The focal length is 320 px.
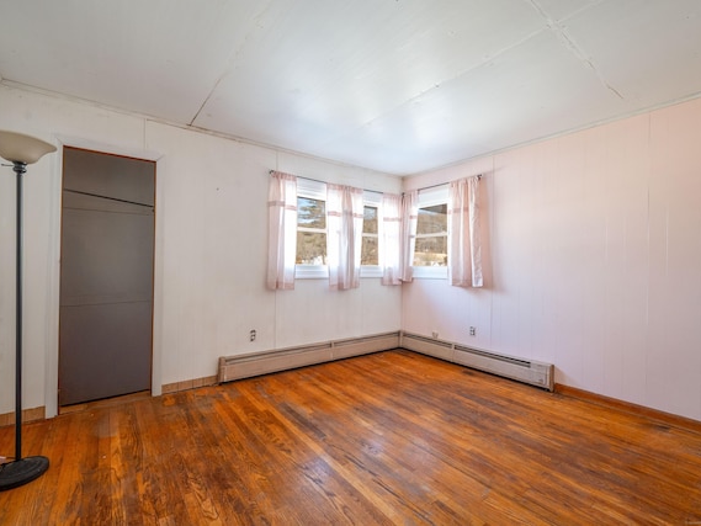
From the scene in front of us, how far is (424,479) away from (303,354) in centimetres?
222

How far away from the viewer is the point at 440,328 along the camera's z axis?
4400mm

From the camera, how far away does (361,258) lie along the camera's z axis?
15.0 feet

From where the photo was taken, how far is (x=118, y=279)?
3.13 metres

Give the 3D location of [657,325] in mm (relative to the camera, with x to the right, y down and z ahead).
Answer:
(2505, 516, 2780)

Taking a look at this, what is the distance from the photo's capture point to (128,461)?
6.24 feet

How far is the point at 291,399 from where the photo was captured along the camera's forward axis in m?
2.91

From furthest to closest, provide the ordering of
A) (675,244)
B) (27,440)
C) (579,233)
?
(579,233) → (675,244) → (27,440)

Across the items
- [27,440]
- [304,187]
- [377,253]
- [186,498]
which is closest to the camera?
[186,498]

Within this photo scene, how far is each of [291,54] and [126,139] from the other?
5.80ft

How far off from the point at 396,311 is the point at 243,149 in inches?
121

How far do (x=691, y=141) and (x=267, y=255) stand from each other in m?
3.79

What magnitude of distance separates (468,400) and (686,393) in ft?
5.19

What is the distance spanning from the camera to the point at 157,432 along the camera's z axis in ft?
7.38

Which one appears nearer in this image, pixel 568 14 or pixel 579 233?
pixel 568 14

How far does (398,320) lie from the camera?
16.2 feet

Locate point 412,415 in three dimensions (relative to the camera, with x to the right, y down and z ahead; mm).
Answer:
(497, 1257, 2676)

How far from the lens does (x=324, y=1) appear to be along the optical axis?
1643mm

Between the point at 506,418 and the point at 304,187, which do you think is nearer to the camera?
the point at 506,418

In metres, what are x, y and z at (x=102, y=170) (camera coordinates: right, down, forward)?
(-2.43, -0.90, 3.02)

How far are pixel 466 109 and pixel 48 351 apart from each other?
393 cm

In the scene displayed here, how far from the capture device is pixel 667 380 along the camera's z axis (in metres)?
2.72

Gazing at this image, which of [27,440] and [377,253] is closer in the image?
[27,440]
